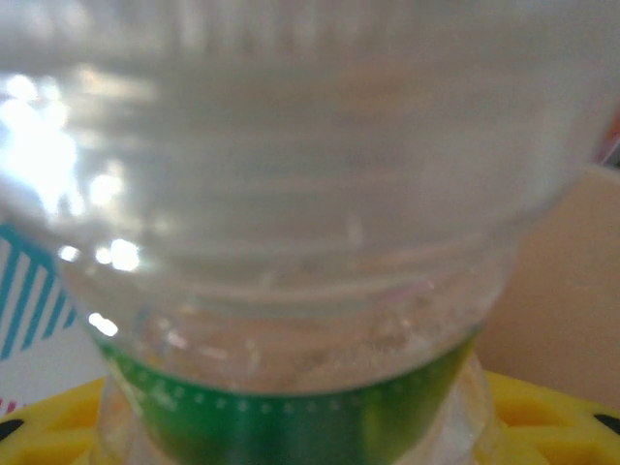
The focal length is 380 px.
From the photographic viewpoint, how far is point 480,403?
2.76 inches

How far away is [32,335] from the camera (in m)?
0.214

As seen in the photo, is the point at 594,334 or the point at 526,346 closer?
the point at 594,334

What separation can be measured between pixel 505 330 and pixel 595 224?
119 millimetres

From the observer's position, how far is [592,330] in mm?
233

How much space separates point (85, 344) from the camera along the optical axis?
0.239 meters

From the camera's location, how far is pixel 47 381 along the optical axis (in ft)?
0.795

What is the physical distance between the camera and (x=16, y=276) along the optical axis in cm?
19.1

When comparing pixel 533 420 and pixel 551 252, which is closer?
pixel 533 420

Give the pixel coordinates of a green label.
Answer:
(292, 407)

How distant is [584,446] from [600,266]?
204 millimetres

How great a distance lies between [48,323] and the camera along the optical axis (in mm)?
215

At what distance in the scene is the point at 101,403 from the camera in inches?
2.65

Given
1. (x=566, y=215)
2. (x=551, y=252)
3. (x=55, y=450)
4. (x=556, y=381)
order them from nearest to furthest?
(x=55, y=450) → (x=566, y=215) → (x=551, y=252) → (x=556, y=381)

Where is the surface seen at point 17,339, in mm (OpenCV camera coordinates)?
(-161, 59, 211)

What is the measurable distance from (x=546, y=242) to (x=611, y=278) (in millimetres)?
37

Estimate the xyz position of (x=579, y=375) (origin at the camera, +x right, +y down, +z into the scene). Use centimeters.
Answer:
(18.0, 9.3, 24.7)

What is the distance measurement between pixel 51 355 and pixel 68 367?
0.060 feet
